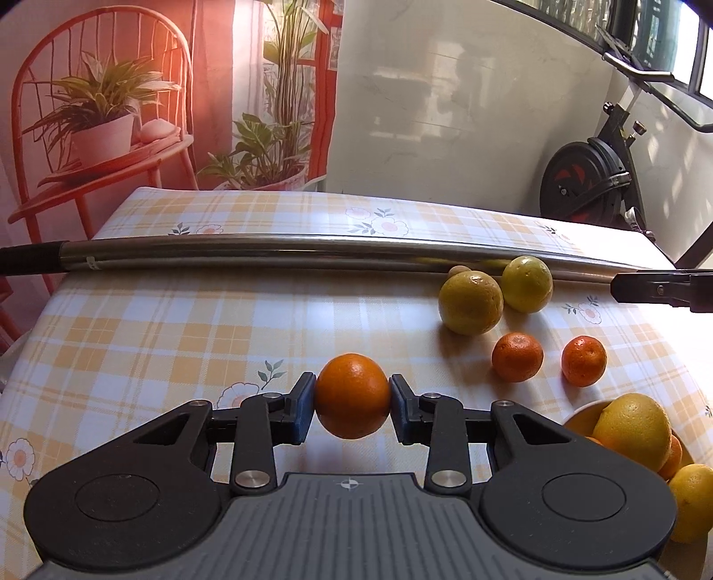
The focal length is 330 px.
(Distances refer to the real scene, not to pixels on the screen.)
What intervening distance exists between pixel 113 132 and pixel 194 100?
0.664 feet

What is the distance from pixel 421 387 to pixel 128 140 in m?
0.702

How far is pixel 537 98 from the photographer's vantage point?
1.078 metres

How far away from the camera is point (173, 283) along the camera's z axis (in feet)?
0.786

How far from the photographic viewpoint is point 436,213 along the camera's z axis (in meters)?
0.377

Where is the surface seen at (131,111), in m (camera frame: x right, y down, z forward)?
(-0.440, -0.382, 0.483)

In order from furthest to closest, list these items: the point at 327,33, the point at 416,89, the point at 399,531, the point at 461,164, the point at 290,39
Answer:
the point at 461,164 > the point at 416,89 > the point at 327,33 > the point at 290,39 > the point at 399,531

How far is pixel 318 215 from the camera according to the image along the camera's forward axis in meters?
0.339

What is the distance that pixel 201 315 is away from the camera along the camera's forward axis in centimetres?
22.0

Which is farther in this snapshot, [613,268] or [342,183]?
[342,183]

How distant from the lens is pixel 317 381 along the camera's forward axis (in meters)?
0.138

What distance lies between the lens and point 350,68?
997mm

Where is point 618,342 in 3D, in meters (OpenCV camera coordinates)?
(0.262, 0.040, 0.246)

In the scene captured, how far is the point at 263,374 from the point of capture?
0.194 meters

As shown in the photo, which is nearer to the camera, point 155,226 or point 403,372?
point 403,372

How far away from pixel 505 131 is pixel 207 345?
1475mm

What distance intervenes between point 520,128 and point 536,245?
120.1cm
